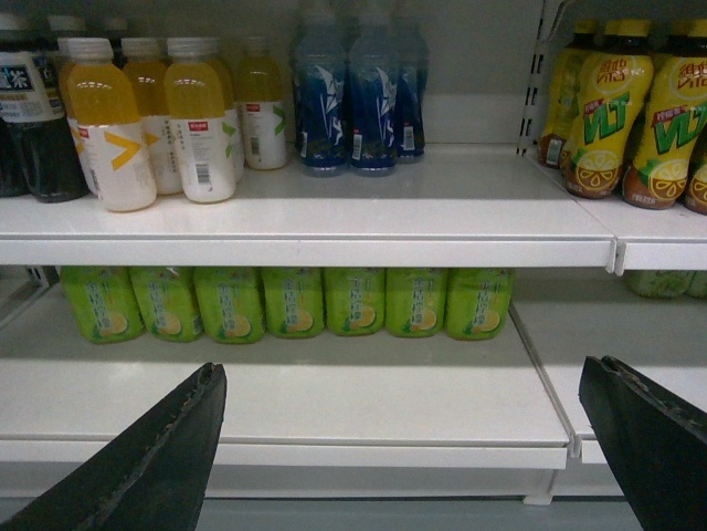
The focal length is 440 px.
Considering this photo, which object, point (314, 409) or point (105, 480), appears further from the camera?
point (314, 409)

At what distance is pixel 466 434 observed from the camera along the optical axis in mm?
573

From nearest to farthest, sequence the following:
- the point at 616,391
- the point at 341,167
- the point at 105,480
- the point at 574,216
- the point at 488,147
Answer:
the point at 105,480
the point at 616,391
the point at 574,216
the point at 341,167
the point at 488,147

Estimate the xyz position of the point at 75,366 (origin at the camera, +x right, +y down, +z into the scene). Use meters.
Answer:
(-0.435, 0.143, 0.671)

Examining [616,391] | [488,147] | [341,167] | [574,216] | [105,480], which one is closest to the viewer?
[105,480]

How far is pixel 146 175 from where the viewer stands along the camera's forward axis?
0.520 metres

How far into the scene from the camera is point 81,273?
0.643m

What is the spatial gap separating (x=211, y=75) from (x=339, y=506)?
0.612 metres

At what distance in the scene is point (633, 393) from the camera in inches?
3.34

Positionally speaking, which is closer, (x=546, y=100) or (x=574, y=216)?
(x=574, y=216)

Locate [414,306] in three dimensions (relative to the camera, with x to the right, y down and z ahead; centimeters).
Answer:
(8.3, 5.2, 68.8)

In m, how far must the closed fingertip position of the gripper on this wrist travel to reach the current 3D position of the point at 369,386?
0.555

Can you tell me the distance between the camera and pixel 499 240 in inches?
18.57

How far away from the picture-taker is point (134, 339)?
2.373 feet

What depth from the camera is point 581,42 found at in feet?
2.008

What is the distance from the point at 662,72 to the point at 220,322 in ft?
2.146

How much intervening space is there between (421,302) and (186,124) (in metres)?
0.405

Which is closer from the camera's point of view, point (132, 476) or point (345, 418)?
point (132, 476)

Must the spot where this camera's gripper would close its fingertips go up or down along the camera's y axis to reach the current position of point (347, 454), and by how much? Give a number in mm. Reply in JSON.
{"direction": "down", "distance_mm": 208}

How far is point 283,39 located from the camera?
66.2 centimetres

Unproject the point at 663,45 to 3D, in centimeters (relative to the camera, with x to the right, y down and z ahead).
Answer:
(34.5, -26.0, 50.5)

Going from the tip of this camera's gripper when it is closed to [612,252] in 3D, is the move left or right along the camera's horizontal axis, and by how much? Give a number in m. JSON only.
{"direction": "right", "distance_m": 0.257}

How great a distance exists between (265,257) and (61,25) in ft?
1.263

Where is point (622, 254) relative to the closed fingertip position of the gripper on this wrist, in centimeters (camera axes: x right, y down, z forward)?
(26.7, -4.2, 36.5)

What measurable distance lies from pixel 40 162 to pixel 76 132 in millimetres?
60

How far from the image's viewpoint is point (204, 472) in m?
0.091

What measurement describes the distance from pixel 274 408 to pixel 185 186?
313 millimetres
